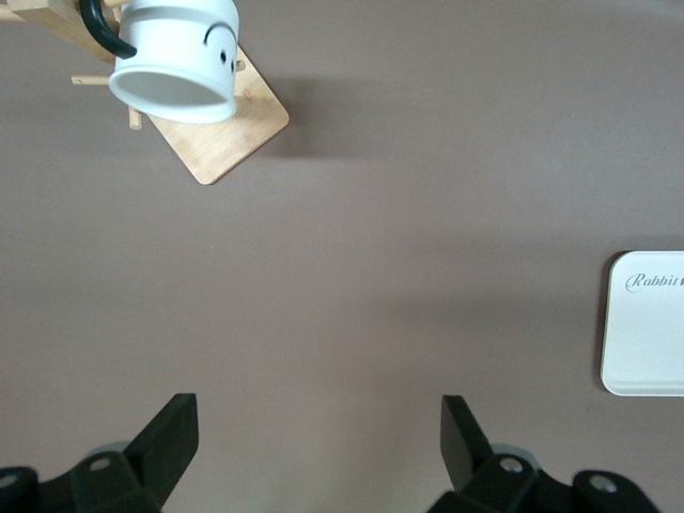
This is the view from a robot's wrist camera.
Moving straight along its axis, the tool tip reaches the level of the cup @ <176, 64> after 143 mm.
In the gripper frame, the cup @ <176, 64>'s up/down displacement from the approach line is 189 mm up.
Laterally, the cup @ <176, 64> lies away from the gripper tips by 109 mm to the left.
